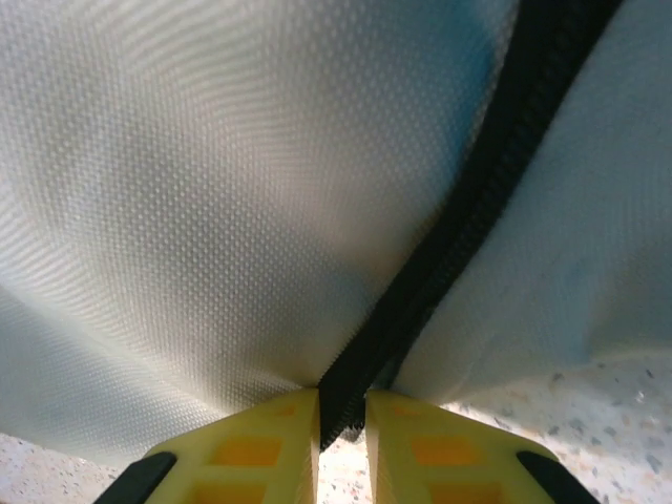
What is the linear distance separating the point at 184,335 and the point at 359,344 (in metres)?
0.04

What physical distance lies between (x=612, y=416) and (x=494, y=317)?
34 mm

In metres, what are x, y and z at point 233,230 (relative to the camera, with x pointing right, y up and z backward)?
(-0.018, 0.005, -0.073)

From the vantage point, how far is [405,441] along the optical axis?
67 mm

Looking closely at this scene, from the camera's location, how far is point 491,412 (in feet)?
0.31

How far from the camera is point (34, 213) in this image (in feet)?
0.23

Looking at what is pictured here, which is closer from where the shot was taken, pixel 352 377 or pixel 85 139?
pixel 85 139

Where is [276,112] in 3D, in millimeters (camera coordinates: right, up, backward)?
(-9, 22, -63)

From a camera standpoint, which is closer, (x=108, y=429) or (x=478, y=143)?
(x=478, y=143)

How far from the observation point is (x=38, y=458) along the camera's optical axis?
0.20 m

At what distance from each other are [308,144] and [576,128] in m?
0.04

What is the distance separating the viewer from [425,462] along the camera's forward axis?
6.9 centimetres

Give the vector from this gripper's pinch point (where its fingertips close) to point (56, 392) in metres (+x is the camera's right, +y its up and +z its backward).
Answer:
(-0.069, 0.002, -0.005)

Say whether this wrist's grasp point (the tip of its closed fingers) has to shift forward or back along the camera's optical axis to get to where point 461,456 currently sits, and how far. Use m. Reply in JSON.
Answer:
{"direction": "back", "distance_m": 0.025}

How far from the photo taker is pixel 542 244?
73mm

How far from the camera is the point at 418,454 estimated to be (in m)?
0.07

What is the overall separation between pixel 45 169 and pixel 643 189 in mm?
97

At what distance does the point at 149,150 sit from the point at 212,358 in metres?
0.04

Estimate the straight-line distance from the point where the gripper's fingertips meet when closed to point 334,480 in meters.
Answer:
0.04

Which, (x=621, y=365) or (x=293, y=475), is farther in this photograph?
(x=621, y=365)

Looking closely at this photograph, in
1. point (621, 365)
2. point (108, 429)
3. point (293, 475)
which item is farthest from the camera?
point (108, 429)

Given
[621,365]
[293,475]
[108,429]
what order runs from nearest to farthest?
[293,475] < [621,365] < [108,429]

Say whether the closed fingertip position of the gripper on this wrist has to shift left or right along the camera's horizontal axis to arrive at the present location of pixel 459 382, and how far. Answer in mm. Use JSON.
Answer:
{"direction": "right", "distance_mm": 25}

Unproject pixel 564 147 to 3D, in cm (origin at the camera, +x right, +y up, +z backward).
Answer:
(3.7, 1.8, -6.6)

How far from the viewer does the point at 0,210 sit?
0.229 feet

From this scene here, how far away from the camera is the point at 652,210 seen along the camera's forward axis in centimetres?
6.6
